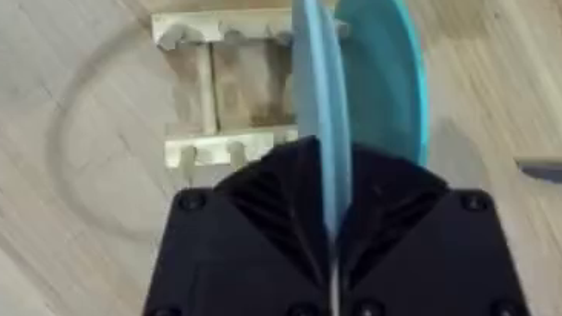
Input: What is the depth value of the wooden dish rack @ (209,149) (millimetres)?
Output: 313
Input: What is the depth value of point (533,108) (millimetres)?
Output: 343
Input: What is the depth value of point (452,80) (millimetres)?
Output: 333
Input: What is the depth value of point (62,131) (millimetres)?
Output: 318
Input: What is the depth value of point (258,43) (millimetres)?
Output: 315
